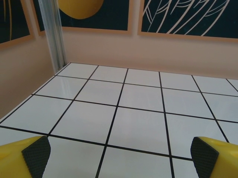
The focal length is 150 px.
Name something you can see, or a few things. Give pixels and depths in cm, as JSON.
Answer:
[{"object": "aluminium post", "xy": [56, 35], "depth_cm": 46.1}]

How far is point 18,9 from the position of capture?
346mm

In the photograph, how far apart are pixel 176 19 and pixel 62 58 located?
383 mm

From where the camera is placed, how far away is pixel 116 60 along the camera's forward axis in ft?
1.64

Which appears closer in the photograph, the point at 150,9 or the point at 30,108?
the point at 30,108

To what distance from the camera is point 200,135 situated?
0.839 feet

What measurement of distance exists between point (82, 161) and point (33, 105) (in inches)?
6.99

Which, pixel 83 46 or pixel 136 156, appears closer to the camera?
pixel 136 156

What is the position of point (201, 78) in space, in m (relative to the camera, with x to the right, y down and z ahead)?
(0.251, -0.036, 0.440)

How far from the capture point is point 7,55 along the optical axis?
324mm

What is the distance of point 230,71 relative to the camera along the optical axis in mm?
456

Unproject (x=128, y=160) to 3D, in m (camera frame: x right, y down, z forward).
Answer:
(0.014, 0.103, 0.213)

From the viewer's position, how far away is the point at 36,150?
0.267ft

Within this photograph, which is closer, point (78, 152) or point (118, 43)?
point (78, 152)

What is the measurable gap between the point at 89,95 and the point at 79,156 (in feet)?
0.52

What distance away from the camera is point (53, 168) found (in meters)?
0.20

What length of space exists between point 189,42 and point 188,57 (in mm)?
47

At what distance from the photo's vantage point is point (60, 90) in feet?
1.19
